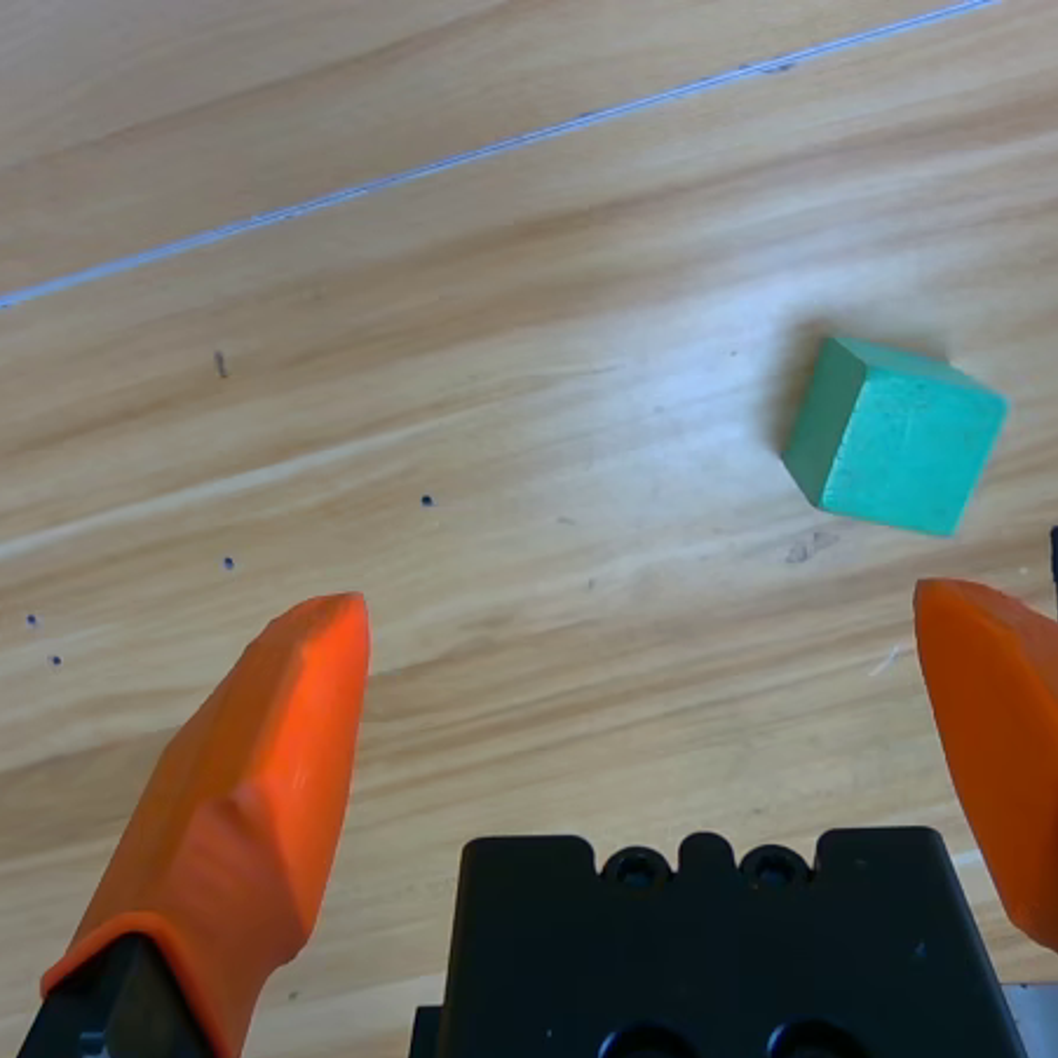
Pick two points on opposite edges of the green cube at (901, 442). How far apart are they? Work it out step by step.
Physical size ~ 5.1 cm
Endpoints: (804, 407), (980, 471)
Size in the image = sqrt((980 - 804)**2 + (471 - 407)**2) = 187 px
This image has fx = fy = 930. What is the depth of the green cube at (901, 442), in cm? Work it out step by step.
Depth = focal length * physical size / size in the image = 930 * 5.1 / 187 = 25.4 cm
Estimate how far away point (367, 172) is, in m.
0.244
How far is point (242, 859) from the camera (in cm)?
9.4
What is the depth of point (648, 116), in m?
0.240
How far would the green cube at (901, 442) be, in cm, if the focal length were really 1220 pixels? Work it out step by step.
Depth = focal length * physical size / size in the image = 1220 * 5.1 / 187 = 33.3 cm
